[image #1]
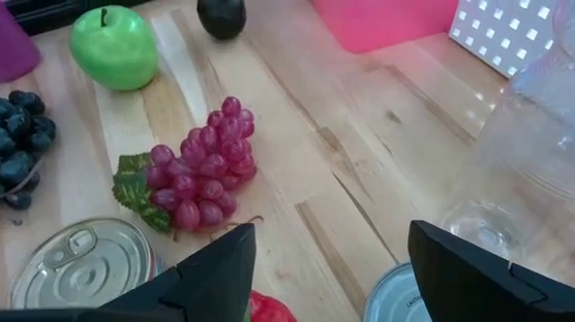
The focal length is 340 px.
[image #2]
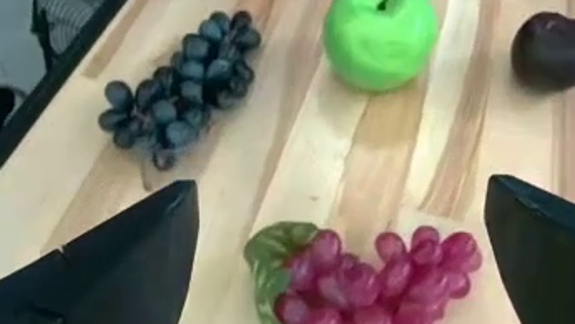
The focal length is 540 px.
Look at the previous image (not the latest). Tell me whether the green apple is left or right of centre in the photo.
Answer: left
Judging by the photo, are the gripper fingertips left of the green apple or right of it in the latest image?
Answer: left
